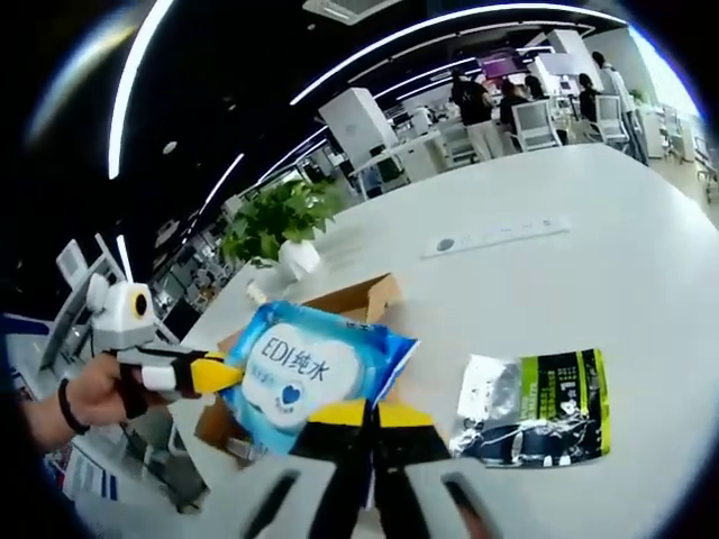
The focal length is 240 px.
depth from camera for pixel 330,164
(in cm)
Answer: 532.3
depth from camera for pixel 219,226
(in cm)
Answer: 522.4
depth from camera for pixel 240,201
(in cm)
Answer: 547.8
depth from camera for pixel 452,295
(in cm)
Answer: 34.0
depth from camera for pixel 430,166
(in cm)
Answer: 268.5
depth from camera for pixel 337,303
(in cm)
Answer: 41.7
